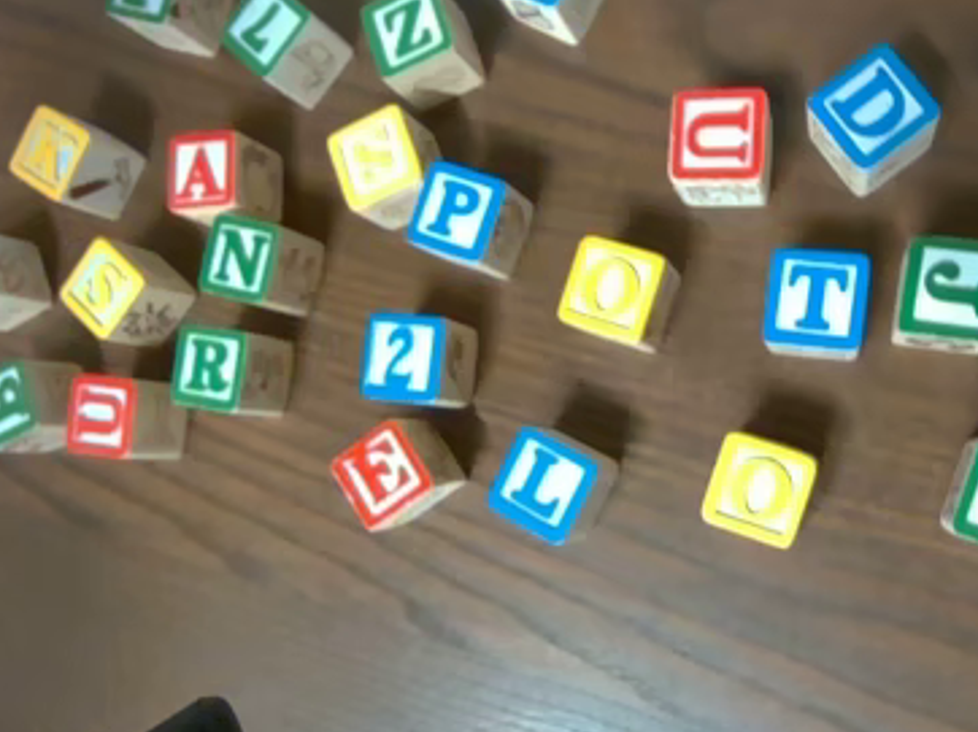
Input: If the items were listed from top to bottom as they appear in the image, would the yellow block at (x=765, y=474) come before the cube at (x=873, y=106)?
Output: no
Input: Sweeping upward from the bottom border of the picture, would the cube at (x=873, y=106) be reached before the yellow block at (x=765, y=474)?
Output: no
